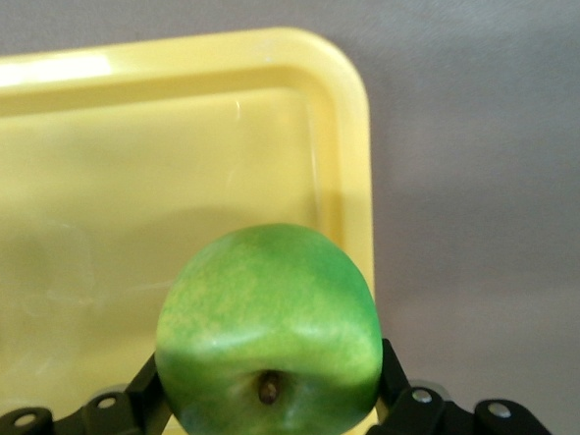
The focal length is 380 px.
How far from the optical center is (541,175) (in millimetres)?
202

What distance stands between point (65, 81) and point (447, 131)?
17.9 cm

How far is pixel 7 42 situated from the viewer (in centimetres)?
17.7

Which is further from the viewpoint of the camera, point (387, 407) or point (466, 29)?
point (466, 29)

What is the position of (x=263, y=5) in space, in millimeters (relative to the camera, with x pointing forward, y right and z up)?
(172, -12, 97)

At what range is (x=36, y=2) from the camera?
0.171 metres

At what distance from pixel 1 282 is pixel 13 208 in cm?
4.8

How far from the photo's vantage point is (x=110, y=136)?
0.620ft

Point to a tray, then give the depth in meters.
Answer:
(132, 173), 0.196 meters

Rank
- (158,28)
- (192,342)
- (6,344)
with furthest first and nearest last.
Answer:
(6,344)
(158,28)
(192,342)

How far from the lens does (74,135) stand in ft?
0.618

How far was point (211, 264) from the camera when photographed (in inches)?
4.82

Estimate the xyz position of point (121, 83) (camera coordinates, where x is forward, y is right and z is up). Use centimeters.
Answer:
(16.3, -7.2, 5.7)

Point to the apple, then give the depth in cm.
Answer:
(269, 334), 10.8 cm

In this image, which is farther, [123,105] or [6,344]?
[6,344]

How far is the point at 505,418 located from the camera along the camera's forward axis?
0.095 meters

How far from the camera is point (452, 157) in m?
0.198

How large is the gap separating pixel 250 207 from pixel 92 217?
85 millimetres

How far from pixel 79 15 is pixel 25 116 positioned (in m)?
0.055
